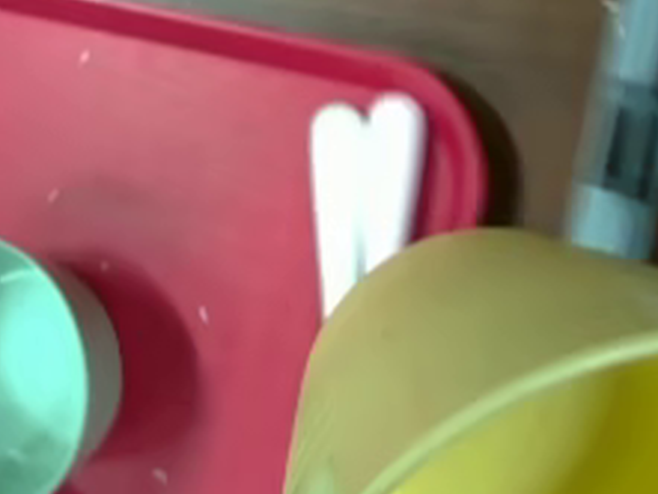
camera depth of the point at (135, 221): 42 cm
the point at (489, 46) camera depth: 37 cm
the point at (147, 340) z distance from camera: 42 cm
